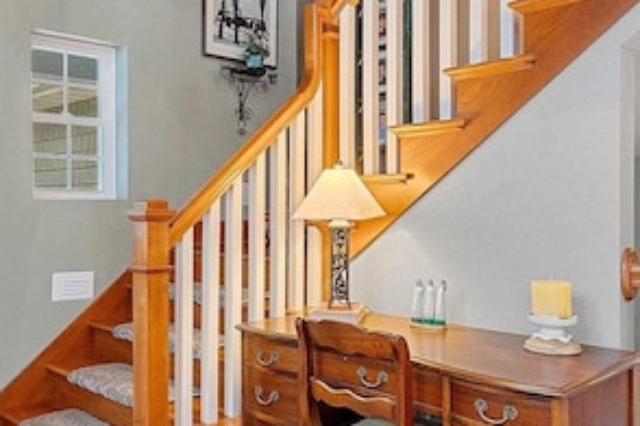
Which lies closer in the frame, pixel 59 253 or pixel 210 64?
pixel 59 253

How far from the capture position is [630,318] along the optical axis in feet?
6.94

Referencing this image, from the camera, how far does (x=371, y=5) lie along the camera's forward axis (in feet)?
8.75

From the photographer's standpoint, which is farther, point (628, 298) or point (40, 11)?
point (40, 11)

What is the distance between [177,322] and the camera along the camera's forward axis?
236 centimetres

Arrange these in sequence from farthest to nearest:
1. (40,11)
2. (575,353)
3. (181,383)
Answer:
(40,11), (181,383), (575,353)

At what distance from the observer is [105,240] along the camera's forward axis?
3419 mm

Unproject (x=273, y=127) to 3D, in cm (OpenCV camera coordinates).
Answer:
(-19, -33, 252)

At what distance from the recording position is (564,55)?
215cm

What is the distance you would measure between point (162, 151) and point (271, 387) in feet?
6.17

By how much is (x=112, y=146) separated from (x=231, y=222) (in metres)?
1.48

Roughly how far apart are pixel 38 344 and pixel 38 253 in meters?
0.46

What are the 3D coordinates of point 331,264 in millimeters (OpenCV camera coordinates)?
(30, 199, 2569)

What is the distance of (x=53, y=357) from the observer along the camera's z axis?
3.19 m

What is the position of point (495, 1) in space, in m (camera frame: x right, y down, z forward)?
(0.91, -1.13, 3.63)

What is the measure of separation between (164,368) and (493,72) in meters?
1.52

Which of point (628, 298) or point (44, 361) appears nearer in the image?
point (628, 298)

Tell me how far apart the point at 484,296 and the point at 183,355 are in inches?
42.6

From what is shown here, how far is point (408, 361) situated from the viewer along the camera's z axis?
1.79 metres

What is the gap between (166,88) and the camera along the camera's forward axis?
12.2 feet

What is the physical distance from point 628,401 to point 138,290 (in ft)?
5.12

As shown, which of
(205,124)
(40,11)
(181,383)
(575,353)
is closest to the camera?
(575,353)

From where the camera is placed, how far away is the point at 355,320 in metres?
2.38
